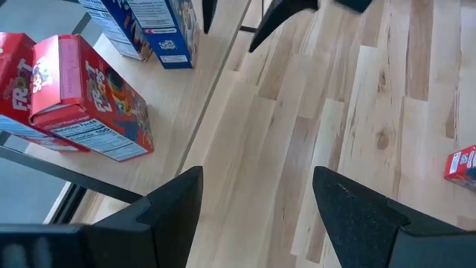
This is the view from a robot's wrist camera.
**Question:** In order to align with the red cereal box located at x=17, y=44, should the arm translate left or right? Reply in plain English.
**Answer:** Left, judging by the image.

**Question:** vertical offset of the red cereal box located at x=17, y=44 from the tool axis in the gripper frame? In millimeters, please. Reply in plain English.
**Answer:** The gripper's vertical error to the red cereal box located at x=17, y=44, expressed in its own frame, is 59 mm up.

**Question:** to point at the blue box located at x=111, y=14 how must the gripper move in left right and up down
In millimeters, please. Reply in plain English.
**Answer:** About 148 mm to the left and 90 mm up.

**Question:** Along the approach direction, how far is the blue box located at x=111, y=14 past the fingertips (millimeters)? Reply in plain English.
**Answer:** 188 mm from the fingertips.

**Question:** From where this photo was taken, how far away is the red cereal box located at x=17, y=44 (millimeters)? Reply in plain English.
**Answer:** Maybe 200 mm.

